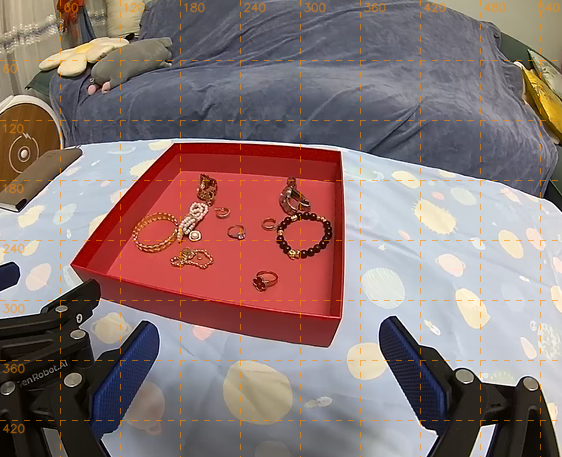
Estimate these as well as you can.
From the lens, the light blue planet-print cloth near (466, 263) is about 268 millimetres away.
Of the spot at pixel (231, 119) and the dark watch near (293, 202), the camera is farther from the spot at pixel (231, 119).
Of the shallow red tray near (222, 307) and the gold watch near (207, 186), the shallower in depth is the shallow red tray.
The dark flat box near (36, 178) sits 386 millimetres from the camera.
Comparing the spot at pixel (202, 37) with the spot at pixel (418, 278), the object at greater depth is the spot at pixel (202, 37).
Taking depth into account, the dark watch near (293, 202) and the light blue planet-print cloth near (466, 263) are 229 millimetres apart.
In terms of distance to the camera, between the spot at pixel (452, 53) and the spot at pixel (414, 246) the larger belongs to the spot at pixel (452, 53).
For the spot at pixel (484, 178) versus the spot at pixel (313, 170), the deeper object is the spot at pixel (484, 178).
